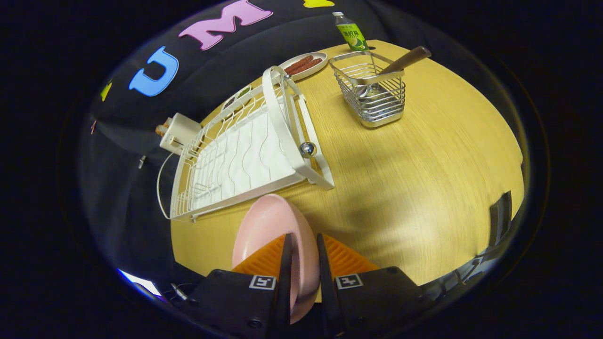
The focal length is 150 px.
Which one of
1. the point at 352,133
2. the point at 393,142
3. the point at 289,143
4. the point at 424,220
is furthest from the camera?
the point at 352,133

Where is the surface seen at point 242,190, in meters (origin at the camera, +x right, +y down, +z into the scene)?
(-0.118, 0.032, 0.270)

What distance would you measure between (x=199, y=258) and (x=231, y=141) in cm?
37.6

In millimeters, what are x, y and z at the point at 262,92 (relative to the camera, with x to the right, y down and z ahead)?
(-133, -292, 399)

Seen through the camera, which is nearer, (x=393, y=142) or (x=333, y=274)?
(x=333, y=274)

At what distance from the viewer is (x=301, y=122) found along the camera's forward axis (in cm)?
26.0

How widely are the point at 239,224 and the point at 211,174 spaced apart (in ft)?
0.583

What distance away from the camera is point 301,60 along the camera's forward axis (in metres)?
0.366

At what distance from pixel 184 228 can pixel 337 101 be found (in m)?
0.582

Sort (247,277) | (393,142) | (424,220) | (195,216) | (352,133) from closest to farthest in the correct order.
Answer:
(247,277)
(424,220)
(393,142)
(352,133)
(195,216)

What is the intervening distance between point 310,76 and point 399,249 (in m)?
0.442

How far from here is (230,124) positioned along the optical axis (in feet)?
1.336

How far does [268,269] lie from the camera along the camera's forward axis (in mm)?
82

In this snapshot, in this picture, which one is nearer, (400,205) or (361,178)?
(400,205)

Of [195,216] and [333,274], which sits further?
[195,216]

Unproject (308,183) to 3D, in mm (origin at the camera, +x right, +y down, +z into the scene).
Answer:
(5, 13, 218)

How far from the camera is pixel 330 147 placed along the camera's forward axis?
22.2cm

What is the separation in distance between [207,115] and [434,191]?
0.882 metres

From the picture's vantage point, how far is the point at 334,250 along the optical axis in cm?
10.6

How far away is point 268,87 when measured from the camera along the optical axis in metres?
0.115

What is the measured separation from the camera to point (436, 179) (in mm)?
135

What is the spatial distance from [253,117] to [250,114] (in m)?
0.012

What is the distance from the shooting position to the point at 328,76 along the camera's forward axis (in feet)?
0.968
